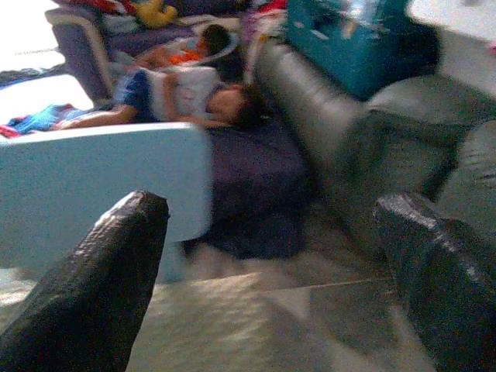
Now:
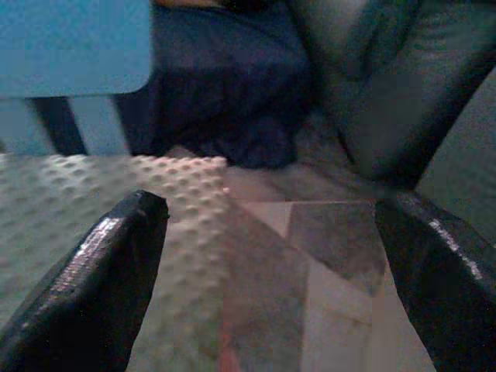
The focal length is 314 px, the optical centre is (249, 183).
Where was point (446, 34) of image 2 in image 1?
[406, 157]
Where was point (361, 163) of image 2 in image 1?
[361, 247]
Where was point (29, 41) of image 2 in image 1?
hidden
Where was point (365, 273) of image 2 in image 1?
[381, 348]
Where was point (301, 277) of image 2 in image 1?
[324, 358]
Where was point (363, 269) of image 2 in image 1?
[379, 344]
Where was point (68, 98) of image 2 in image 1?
hidden
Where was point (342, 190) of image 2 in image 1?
[349, 270]
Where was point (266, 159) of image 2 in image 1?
[280, 249]
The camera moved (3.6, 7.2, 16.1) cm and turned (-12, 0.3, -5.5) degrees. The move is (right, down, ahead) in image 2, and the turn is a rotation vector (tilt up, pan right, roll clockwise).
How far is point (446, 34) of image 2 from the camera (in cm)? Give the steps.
In image 1: (406, 157)
Lens distortion: small
With the camera's turn undone = (406, 157) rotated by (12, -0.3, 5.5) degrees = (414, 105)
Shift in y = 105 - 34 = 71 px
Pixels from centre = 105 - 183 = -78 px
Depth = (focal length * move down - pixels from centre * move ahead) / shift = (314 * 7.2 - (-78) * 16.1) / 71 = (2260.8 - (-1255.8)) / 71 = 3516.6 / 71 = 49.5 cm
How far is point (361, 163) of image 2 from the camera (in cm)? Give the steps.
In image 1: (361, 247)
Lens distortion: small
With the camera's turn undone = (361, 247) rotated by (12, -0.3, 5.5) degrees = (353, 190)
Shift in y = 190 - 163 = 27 px
Pixels from centre = 190 - 183 = 7 px
Depth = (focal length * move down - pixels from centre * move ahead) / shift = (314 * 7.2 - 7 * 16.1) / 27 = (2260.8 - 112.7) / 27 = 2148.1 / 27 = 79.6 cm
